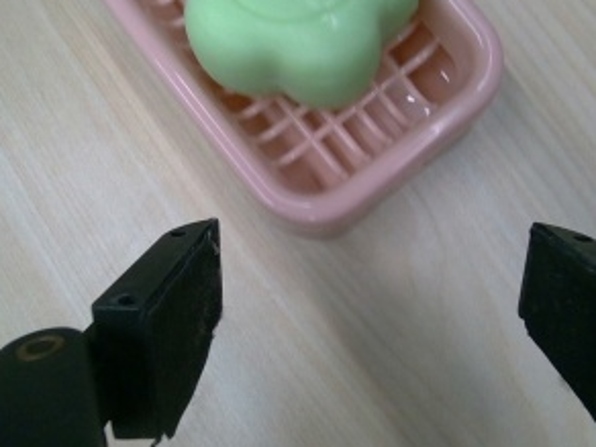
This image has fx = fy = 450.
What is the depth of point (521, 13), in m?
0.161
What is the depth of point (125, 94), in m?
0.160
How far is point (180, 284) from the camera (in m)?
0.074
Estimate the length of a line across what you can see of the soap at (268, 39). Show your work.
Actual size ≈ 5.4 cm
Opposite edges: (188, 39), (392, 39)
Size in the image = 392 − 188 = 204 px
